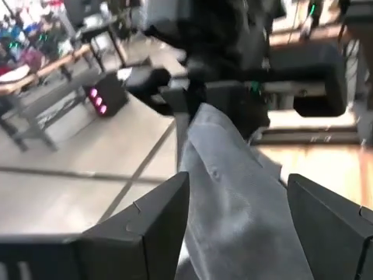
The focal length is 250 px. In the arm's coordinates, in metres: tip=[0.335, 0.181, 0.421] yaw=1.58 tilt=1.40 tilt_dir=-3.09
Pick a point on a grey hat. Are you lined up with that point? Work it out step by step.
Grey hat: pixel (231, 187)
Where the gripper would land, going straight down: (266, 257)
Error right in the picture ≈ -0.011 m
Error up in the picture ≈ 0.028 m
Picture right, in the arm's axes = (cos(yaw), sin(yaw)) = (cos(1.58), sin(1.58)) = (-0.009, 1.000)
Picture up, in the arm's axes = (-sin(yaw), cos(yaw)) = (-1.000, -0.009)
Move = error right × picture right + error up × picture up = -0.011 × (-0.009, 1.000) + 0.028 × (-1.000, -0.009) = (-0.028, -0.011) m
Target = tip + move = (0.335, 0.181) + (-0.028, -0.011) = (0.307, 0.170) m
Distance to move = √((-0.028)² + (-0.011)²) = 0.030 m
Lined up (within 0.02 m)? 0.030 ≥ 0.02, so no
